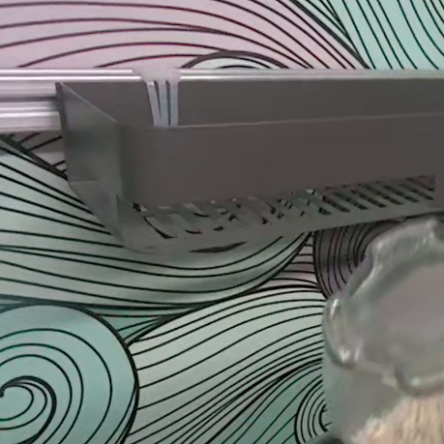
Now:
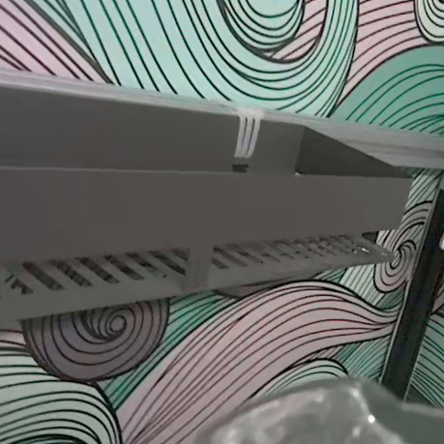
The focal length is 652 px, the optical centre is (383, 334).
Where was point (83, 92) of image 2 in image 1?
[351, 76]
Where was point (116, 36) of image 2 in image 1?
[370, 29]
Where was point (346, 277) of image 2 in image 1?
out of view
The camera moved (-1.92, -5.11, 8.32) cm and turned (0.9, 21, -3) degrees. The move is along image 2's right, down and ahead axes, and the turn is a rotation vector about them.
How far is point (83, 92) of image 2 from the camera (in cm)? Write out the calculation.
Same point in image 1: (351, 76)
Lens distortion: small, but non-square pixels can throw off triangulation
Depth by eye ~ 37.7 cm
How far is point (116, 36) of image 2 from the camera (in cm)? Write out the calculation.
Same point in image 1: (370, 29)
Lens distortion: small, but non-square pixels can throw off triangulation
Depth by eye ~ 40.7 cm
